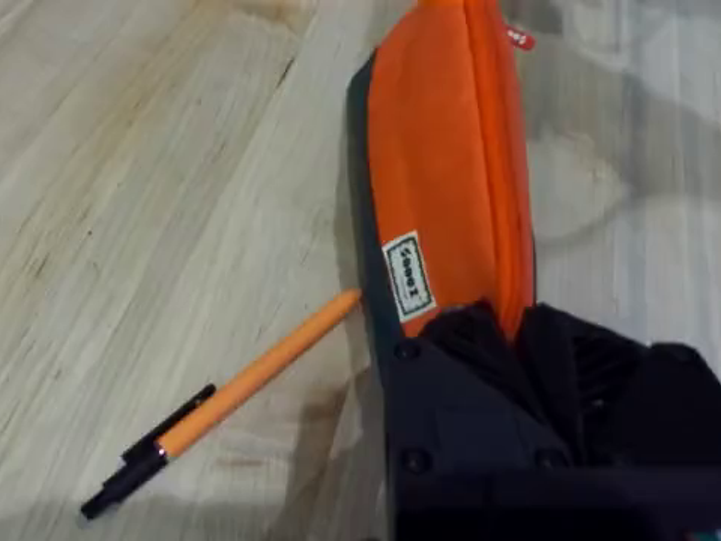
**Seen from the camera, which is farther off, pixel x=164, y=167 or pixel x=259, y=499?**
Pixel x=164, y=167

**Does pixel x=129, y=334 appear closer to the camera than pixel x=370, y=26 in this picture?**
Yep

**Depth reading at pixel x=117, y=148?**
Approx. 279 millimetres

